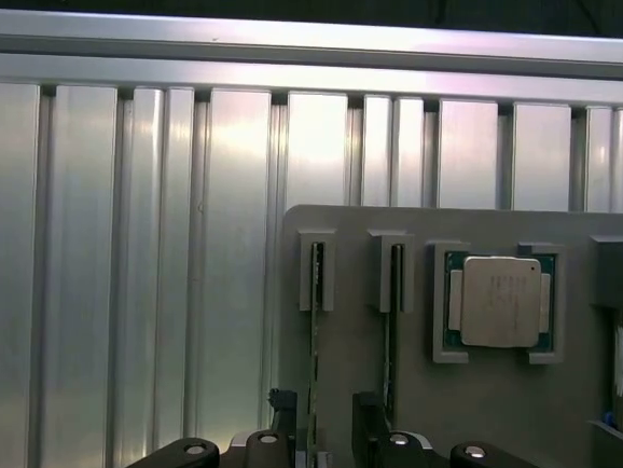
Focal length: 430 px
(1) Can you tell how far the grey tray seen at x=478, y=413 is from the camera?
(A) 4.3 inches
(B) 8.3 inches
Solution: (B) 8.3 inches
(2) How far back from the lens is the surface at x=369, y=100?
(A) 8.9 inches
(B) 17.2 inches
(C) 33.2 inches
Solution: (A) 8.9 inches
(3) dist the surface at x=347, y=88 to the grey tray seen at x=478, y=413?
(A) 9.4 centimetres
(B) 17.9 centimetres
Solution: (B) 17.9 centimetres
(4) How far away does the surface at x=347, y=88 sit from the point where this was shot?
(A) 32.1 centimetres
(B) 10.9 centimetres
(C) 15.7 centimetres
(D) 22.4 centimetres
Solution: (D) 22.4 centimetres
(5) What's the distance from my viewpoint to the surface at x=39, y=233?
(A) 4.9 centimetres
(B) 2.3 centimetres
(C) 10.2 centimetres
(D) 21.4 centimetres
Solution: (D) 21.4 centimetres
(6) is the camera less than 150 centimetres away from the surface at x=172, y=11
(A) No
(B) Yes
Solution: (B) Yes
